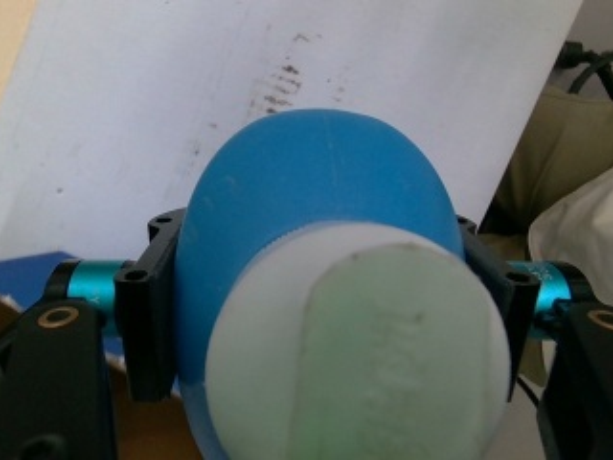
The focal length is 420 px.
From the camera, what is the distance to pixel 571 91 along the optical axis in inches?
38.10

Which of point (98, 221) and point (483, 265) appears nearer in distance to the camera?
point (483, 265)

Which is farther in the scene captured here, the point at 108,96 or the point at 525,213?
the point at 525,213

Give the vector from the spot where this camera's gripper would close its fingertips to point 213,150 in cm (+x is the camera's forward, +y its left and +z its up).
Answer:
(30.0, 9.4, 8.7)

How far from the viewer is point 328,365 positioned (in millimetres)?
54

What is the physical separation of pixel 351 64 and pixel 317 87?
41mm

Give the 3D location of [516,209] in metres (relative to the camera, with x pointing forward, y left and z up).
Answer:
(0.602, -0.289, 0.028)

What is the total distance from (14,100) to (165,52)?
165 mm

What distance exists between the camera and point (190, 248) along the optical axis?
86 mm

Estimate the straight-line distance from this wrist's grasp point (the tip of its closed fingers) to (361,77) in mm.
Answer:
349

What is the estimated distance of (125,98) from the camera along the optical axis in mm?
404

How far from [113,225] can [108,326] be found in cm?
36.6

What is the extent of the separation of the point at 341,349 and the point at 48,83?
467 millimetres

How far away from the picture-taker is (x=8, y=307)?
14.19 inches

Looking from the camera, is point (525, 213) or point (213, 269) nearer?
point (213, 269)

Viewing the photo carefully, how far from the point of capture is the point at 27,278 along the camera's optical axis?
299 mm

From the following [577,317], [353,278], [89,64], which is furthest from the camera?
[89,64]

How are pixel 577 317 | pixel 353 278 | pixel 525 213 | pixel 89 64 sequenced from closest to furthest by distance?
pixel 353 278, pixel 577 317, pixel 89 64, pixel 525 213

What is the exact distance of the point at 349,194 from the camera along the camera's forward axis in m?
0.082

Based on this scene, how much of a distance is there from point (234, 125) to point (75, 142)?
165mm

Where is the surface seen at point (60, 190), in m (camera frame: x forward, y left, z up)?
(0.405, 0.254, 0.041)

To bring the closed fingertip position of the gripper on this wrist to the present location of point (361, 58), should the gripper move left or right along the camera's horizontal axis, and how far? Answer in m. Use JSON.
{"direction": "right", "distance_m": 0.053}

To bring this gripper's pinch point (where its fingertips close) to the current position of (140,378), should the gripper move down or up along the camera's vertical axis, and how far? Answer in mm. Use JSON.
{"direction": "down", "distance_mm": 24}

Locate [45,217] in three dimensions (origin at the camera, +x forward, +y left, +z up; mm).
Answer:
(405, 271, 13)

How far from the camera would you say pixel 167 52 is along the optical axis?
1.328ft

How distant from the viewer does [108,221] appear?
40.9 centimetres

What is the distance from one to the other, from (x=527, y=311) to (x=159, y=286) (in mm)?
73
